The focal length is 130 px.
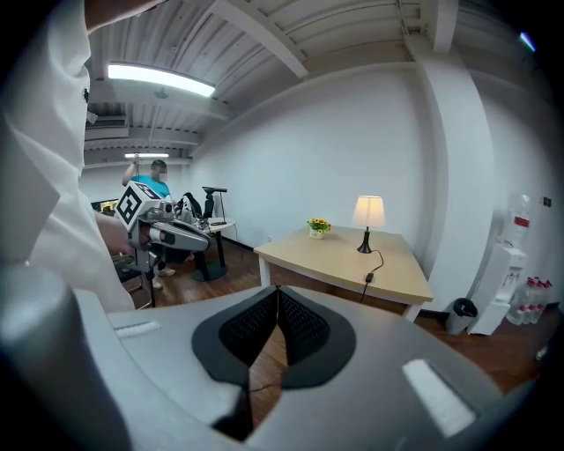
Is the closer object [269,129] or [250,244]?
[269,129]

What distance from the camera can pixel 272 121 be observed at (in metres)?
1.64

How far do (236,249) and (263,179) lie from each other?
4.629 feet

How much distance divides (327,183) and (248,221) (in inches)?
58.11

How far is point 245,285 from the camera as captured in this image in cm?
143.8

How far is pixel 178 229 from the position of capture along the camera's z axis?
196 millimetres

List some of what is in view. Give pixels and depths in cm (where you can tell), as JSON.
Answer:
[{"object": "desk lamp", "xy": [369, 217], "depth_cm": 65.6}, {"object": "ceiling strip light", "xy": [159, 79]}]

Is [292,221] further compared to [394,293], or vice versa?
[292,221]

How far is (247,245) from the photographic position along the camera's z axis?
2418mm

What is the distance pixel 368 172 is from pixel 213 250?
266.9cm

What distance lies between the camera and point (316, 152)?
4.558 ft

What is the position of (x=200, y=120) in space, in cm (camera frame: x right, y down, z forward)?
(-193.0, -239.9, 240.0)

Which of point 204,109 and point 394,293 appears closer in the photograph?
point 394,293

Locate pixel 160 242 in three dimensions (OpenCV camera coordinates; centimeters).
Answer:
(-20.5, 3.6, 17.7)

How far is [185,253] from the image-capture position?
0.701 feet

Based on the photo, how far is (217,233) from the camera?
1.71 m

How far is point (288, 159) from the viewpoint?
161.2cm

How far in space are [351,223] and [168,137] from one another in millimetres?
4322
